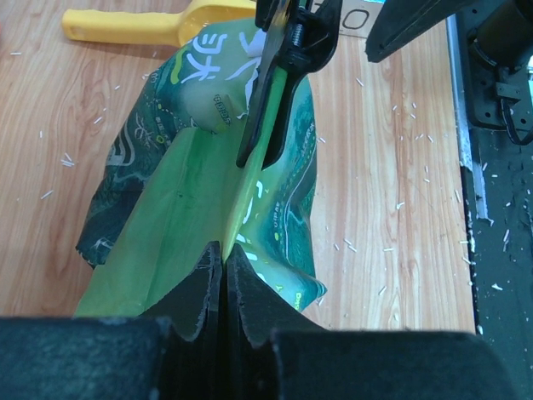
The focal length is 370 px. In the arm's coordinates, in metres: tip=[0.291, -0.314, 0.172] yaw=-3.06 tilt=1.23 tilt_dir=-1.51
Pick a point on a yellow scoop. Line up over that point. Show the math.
Yellow scoop: at (161, 29)
Spot straight below the gripper: (223, 250)
Offset right in the image ≈ -0.053 m
Offset up in the image ≈ 0.235 m
Image right, in the arm's axes = (cos(yaw), sin(yaw)) = (cos(-3.06), sin(-3.06)) = (-0.997, -0.082)
Image up, in the arm's axes = (-sin(yaw), cos(yaw)) = (0.082, -0.997)
Move = offset right × image right + offset up × image up = -0.053 × (-0.997, -0.082) + 0.235 × (0.082, -0.997) = (0.072, -0.230) m
Goal = tip + move = (0.291, -0.314) + (0.072, -0.230) = (0.363, -0.544) m
Length of the move = √(0.072² + (-0.230)²) = 0.241 m
Lined up already (within 0.02 m)? 0.241 ≥ 0.02, so no
